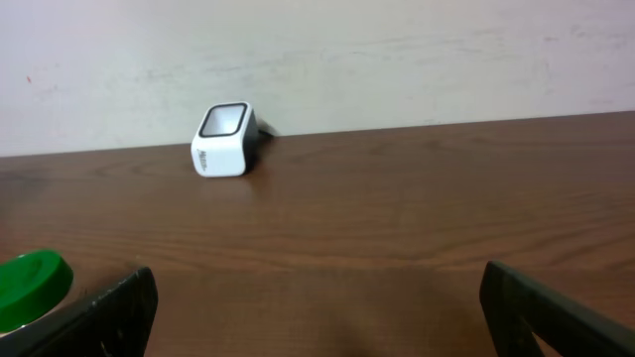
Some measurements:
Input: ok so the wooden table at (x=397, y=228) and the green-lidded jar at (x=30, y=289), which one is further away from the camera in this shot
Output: the wooden table
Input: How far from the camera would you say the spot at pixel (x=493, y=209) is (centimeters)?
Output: 36.8 cm
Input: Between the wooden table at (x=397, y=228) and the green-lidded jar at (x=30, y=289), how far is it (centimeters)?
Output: 33.3 cm
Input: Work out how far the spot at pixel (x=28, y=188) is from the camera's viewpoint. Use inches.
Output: 23.4 in
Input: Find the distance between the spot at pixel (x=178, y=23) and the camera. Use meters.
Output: 0.561 m
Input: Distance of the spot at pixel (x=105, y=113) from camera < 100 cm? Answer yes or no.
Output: yes
